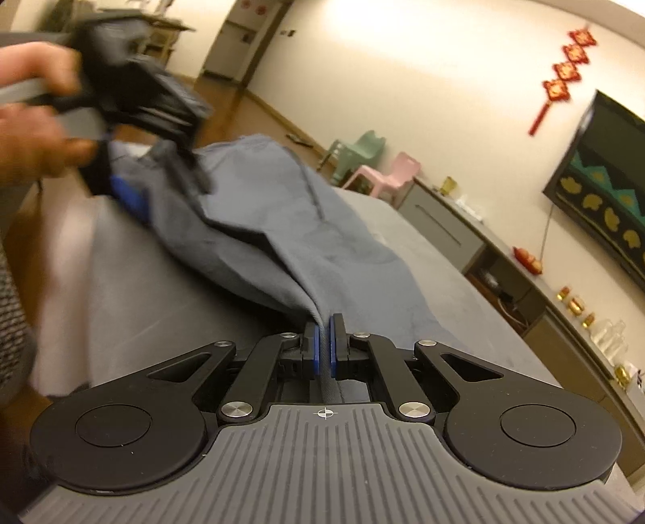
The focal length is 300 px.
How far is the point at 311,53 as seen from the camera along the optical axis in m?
3.278

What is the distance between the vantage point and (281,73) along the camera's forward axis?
379.8 centimetres

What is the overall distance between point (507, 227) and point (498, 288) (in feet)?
1.390

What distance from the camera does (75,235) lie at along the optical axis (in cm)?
84.4

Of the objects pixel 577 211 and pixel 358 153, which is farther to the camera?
pixel 358 153

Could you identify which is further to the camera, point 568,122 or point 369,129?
point 369,129

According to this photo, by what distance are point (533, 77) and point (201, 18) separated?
13.997ft

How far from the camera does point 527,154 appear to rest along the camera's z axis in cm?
154.5

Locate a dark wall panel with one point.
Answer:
(605, 210)

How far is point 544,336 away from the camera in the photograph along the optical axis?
1172 millimetres

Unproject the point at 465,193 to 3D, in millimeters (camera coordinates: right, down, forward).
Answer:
(953, -466, 1900)

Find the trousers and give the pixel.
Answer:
[290, 226]

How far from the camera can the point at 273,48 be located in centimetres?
408.6

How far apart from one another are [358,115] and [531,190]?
1763 millimetres

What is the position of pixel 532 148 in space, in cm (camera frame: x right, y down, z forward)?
(131.3, -72.1, 150.9)

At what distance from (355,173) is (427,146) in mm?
610

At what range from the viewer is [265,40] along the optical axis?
411.7cm

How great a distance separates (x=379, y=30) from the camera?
2.435m

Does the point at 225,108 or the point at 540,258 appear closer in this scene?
the point at 540,258

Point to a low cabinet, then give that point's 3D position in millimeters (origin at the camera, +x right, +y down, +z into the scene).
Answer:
(464,238), at (773, -128, 1589)
